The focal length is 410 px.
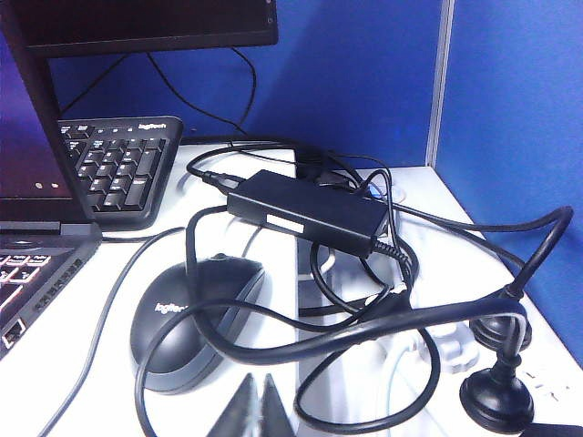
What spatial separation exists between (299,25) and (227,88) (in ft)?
0.401

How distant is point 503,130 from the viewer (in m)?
0.383

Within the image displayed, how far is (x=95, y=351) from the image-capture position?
0.786 feet

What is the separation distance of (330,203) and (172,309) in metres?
0.175

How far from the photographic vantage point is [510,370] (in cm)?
21.6

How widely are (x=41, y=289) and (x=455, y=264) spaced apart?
34.6cm

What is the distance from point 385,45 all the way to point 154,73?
0.986 ft

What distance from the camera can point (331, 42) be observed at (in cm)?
52.5

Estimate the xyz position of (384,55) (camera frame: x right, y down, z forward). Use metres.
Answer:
(0.113, -0.207, 0.534)

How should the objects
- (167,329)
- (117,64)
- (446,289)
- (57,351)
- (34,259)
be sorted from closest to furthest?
(167,329), (57,351), (34,259), (446,289), (117,64)

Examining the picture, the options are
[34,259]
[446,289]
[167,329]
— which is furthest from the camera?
[446,289]

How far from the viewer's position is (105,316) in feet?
0.865

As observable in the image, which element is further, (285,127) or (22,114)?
(285,127)

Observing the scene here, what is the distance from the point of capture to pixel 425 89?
555 millimetres

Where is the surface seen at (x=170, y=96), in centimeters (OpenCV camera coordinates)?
(-16.9, -16.3, 55.7)

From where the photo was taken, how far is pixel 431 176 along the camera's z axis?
0.577 meters

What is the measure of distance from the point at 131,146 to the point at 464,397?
1.184 feet

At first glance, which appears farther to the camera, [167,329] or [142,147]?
[142,147]

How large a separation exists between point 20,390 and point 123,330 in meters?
0.058

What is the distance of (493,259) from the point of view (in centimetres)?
40.5

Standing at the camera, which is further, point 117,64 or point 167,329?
point 117,64

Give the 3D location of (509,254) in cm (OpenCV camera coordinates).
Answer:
(19.0, 3.3, 37.2)

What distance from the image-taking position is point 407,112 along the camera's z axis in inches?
22.43
